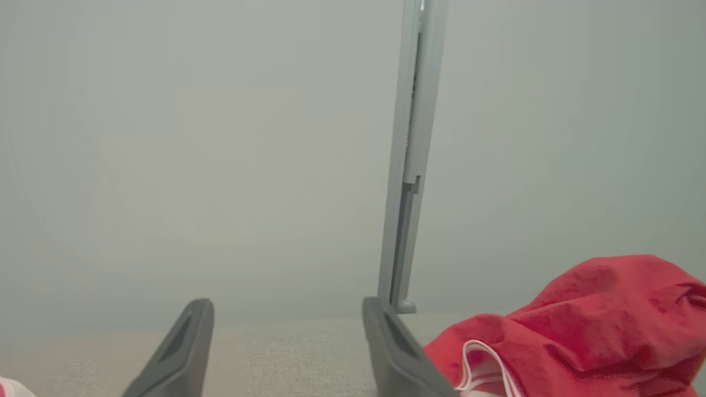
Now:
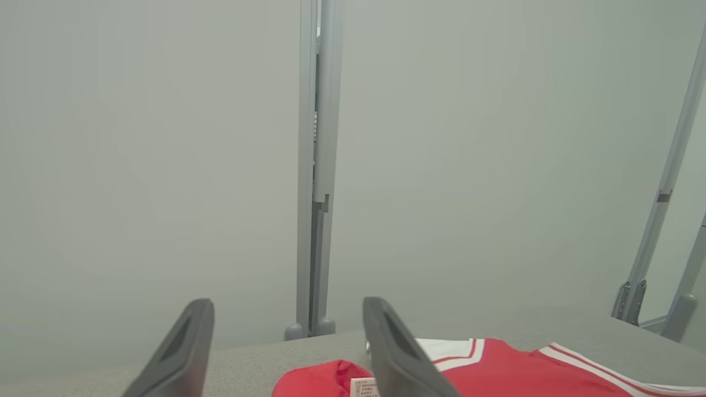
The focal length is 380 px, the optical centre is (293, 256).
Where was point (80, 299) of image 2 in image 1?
[185, 263]
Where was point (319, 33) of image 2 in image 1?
[422, 9]
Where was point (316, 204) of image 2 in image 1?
[406, 185]
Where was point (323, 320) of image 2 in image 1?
[404, 301]
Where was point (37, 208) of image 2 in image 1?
[155, 179]
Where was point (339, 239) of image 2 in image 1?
[427, 221]
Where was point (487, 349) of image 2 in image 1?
hidden
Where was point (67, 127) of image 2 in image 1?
[183, 107]
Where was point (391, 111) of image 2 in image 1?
[492, 90]
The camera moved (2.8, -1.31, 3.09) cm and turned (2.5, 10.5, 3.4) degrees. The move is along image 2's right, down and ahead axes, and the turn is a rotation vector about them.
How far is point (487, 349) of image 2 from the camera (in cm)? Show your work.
Match in image 1: hidden, so can't triangulate
Estimated depth ≈ 40.7 cm
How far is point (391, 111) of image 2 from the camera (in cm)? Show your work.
Match in image 1: (492, 90)
Lens distortion: small
Corrected for the turn = (492, 90) rotated by (-2.5, -10.5, -3.4) degrees = (399, 112)
Disparity in x = 399 − 391 = 8 px, too small to triangulate
Estimated depth ≈ 69.7 cm
